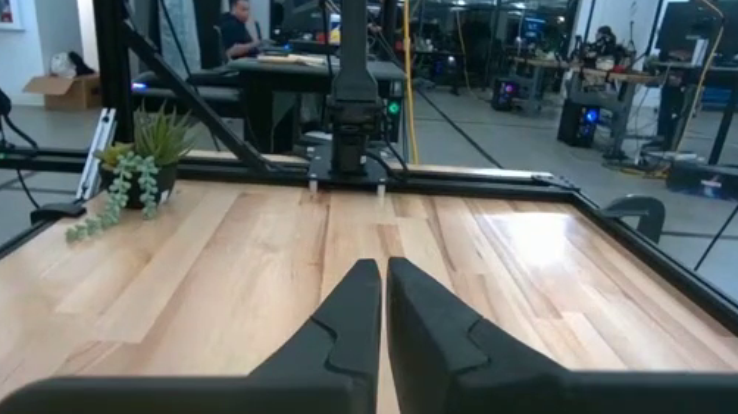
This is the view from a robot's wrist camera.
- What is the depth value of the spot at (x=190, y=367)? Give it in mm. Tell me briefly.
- Along the camera's viewing axis, the spot at (x=190, y=367) is 348 mm out.
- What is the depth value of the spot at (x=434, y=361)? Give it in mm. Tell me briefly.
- Along the camera's viewing axis, the spot at (x=434, y=361) is 70 mm out.
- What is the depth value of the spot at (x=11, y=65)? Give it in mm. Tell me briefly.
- Along the camera's viewing axis, the spot at (x=11, y=65) is 5000 mm out.
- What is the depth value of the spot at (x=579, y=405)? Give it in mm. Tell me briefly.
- Along the camera's viewing axis, the spot at (x=579, y=405) is 37 mm out.
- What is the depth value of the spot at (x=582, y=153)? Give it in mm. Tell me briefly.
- Along the camera's viewing axis, the spot at (x=582, y=153) is 5046 mm out.
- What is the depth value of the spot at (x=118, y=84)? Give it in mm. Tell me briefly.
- Along the camera's viewing axis, the spot at (x=118, y=84) is 687 mm out.
